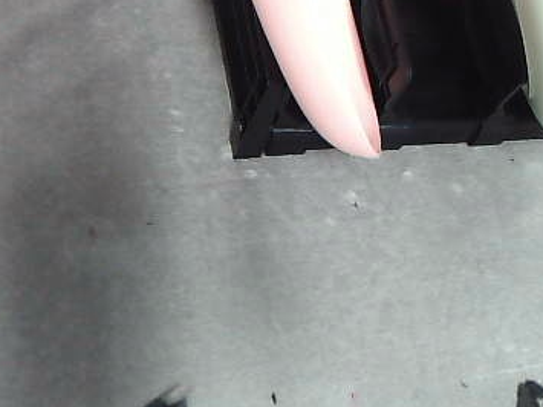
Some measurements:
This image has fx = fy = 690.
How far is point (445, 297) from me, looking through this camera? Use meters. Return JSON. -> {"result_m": 0.399}
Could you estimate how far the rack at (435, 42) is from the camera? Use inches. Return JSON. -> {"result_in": 17.9}
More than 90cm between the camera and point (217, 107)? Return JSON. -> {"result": false}
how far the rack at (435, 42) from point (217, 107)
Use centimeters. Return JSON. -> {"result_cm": 15.4}
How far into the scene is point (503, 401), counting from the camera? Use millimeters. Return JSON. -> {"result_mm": 383}
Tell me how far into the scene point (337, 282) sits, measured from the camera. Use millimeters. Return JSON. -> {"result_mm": 387}
